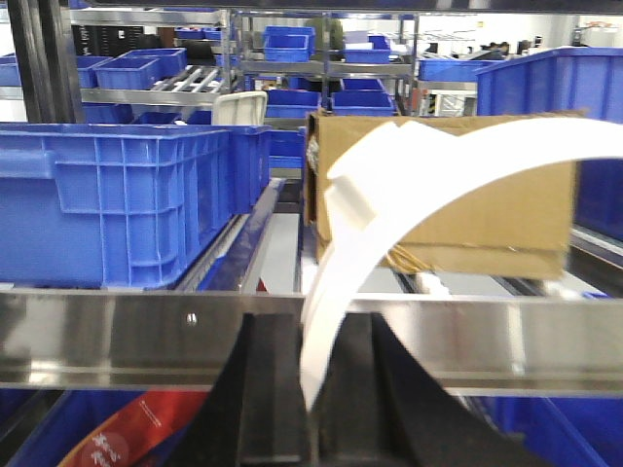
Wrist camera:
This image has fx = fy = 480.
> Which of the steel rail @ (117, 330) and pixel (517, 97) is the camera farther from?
Pixel (517, 97).
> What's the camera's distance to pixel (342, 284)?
101 millimetres.
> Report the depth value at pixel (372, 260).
100 millimetres.
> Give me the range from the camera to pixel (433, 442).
70 millimetres.
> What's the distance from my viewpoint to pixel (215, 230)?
772 millimetres.
